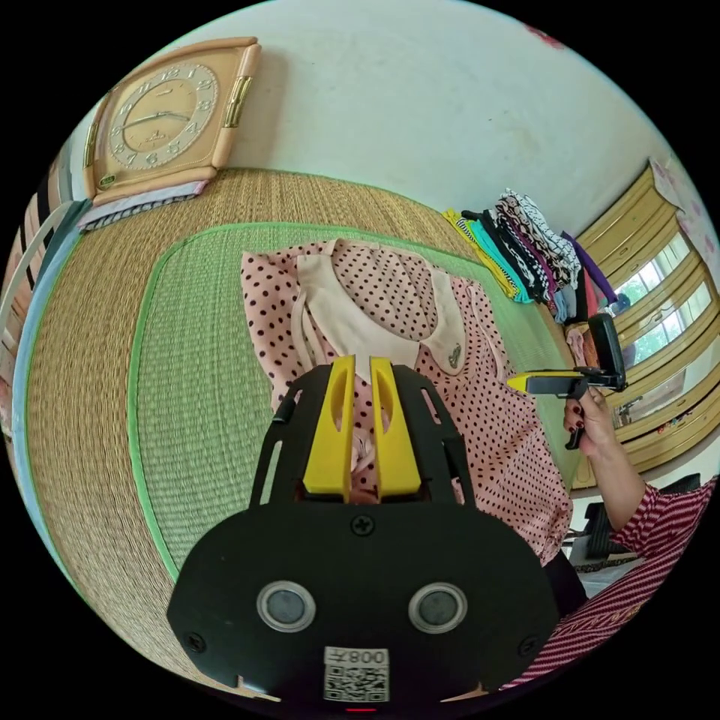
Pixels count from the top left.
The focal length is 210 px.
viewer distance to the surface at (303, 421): 8.2 centimetres
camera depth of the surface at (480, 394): 33.1 centimetres
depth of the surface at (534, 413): 37.8 centimetres
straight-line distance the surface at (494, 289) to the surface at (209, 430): 77.6 centimetres
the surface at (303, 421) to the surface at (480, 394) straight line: 33.8 centimetres
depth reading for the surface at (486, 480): 25.5 centimetres
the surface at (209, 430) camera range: 16.8 centimetres
